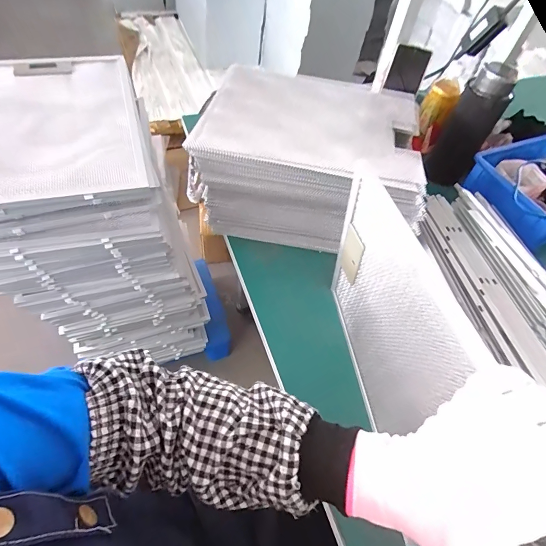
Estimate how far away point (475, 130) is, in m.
0.653
